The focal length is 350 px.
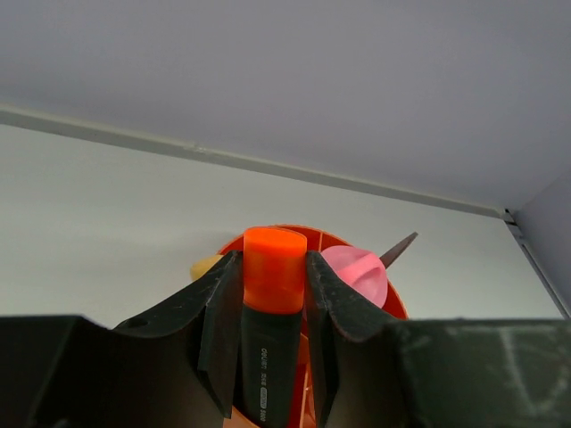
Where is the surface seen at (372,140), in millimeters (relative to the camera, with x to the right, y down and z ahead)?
(115, -107, 474)

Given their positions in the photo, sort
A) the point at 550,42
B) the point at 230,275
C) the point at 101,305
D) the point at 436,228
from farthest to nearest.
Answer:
the point at 436,228 > the point at 550,42 > the point at 101,305 > the point at 230,275

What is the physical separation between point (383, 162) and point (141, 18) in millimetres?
346

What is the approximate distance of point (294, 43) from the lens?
0.365 m

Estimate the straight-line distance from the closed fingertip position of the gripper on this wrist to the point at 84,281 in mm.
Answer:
211

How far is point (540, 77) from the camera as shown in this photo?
415 mm

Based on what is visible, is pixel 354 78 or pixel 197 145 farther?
pixel 197 145

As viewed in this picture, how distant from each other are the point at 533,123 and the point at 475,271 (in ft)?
0.713

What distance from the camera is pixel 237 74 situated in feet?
1.274

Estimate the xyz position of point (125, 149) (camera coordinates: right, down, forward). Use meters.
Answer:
(-0.183, -0.079, 0.391)

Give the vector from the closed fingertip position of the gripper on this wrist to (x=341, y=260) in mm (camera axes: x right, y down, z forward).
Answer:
(32, 5, 25)

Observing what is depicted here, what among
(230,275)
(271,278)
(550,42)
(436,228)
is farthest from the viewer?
(436,228)

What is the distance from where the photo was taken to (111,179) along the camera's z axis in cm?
35.8

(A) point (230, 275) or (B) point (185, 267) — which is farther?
(B) point (185, 267)

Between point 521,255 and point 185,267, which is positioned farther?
point 521,255

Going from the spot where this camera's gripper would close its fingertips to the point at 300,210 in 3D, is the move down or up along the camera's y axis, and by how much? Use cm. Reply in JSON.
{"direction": "up", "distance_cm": 2.6}

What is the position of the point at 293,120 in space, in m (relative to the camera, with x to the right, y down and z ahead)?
(0.008, -0.124, 0.441)

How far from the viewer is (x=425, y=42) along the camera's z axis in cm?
37.4

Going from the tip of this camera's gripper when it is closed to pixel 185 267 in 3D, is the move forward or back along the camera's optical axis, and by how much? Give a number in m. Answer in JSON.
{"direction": "forward", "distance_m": 0.171}

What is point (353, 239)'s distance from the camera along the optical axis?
41.7 centimetres

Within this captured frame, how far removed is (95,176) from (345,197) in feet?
0.965

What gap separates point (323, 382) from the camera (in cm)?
3.0

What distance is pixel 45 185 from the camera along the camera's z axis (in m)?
0.328

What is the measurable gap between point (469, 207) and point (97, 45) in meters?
0.558

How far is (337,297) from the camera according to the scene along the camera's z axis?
87 mm

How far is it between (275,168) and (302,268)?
0.344m

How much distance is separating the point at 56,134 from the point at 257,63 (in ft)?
0.763
